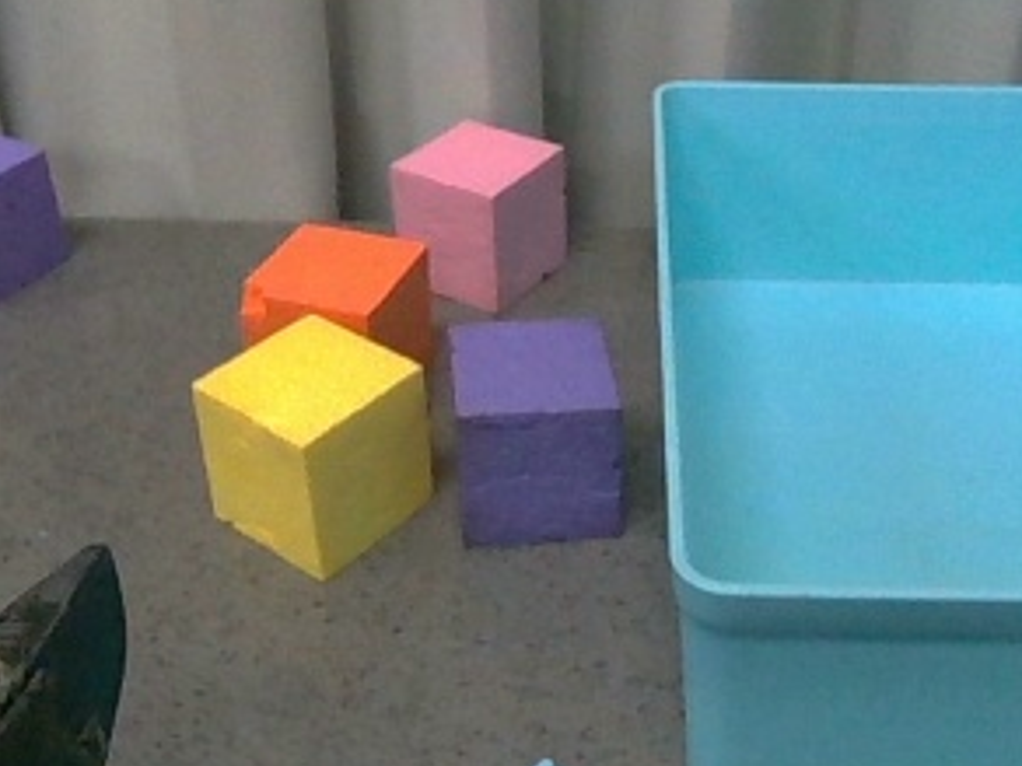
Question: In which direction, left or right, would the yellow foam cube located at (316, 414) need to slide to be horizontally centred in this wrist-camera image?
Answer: right

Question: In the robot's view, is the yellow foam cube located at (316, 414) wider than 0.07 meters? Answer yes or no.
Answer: yes

